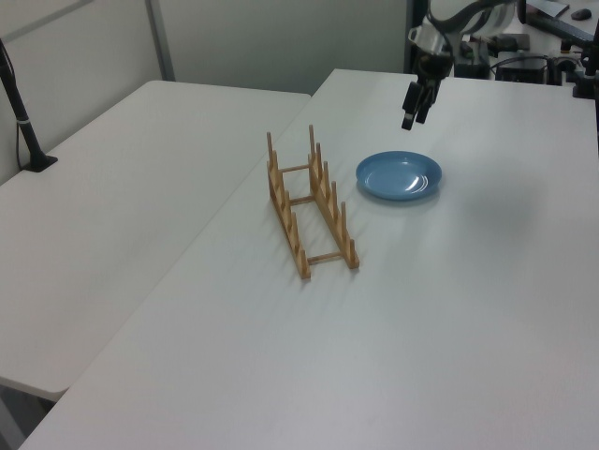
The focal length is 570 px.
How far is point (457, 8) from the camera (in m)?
1.027
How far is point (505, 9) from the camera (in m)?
1.084
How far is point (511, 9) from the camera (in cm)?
109.5
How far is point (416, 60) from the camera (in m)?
1.225
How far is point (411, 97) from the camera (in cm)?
121.0
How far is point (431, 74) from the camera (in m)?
1.211
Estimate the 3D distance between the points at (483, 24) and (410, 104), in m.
0.230
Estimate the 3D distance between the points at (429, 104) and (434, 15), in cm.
27.3
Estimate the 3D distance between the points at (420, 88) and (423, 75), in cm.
3.9
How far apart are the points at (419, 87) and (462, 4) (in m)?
0.211
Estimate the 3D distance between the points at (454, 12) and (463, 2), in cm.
2.3
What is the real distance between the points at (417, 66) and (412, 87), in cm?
5.5
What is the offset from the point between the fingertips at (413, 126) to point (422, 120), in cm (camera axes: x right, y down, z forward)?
2.8, -1.8, 3.0
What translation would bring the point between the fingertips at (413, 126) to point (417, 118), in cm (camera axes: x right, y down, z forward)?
1.8, -2.3, 3.4
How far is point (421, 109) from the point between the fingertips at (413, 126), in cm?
5.4
